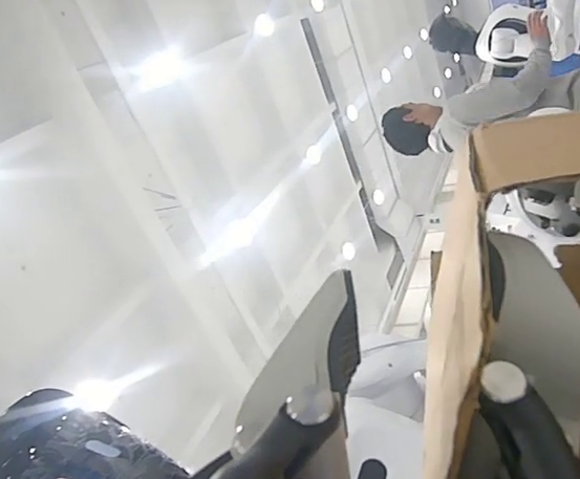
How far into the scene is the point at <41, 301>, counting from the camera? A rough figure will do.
152 inches.

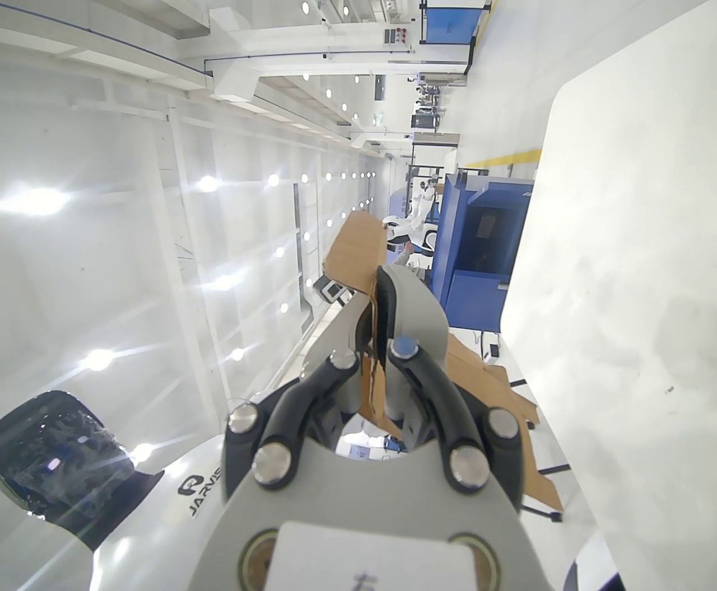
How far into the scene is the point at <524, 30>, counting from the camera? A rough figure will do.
99 inches.

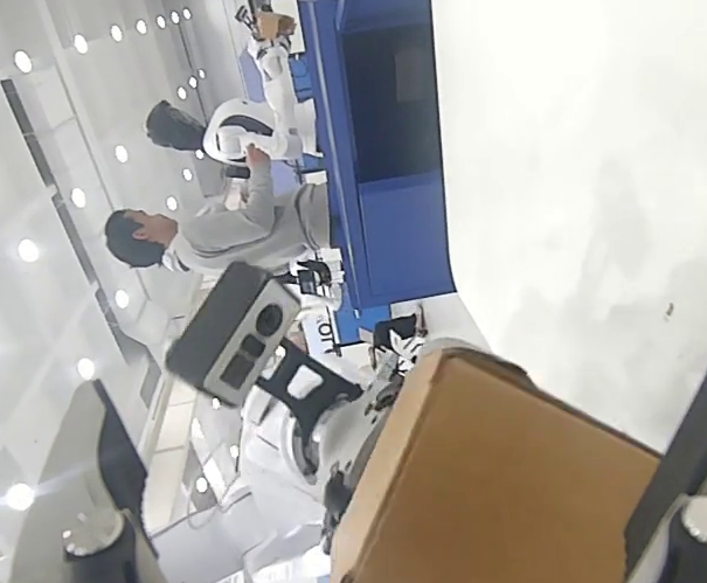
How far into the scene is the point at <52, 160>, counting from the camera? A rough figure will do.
235 inches.

